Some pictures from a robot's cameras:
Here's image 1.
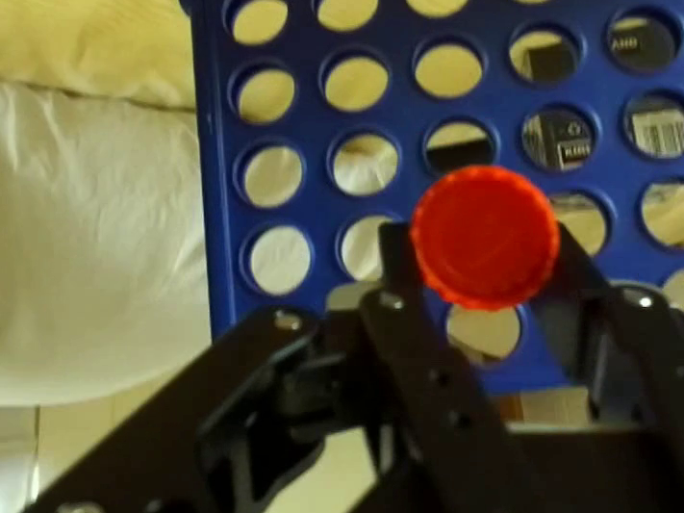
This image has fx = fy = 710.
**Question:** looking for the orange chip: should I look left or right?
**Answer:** right

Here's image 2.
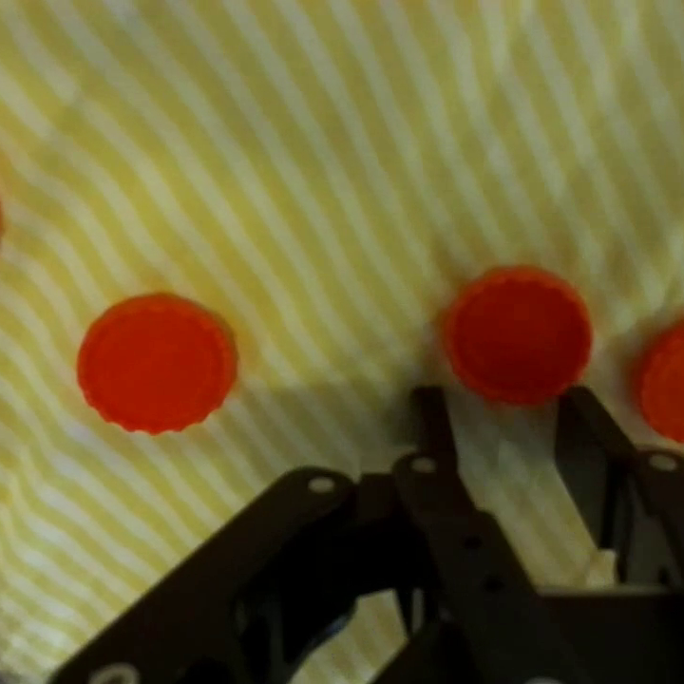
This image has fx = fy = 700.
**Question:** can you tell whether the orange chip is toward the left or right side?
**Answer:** left

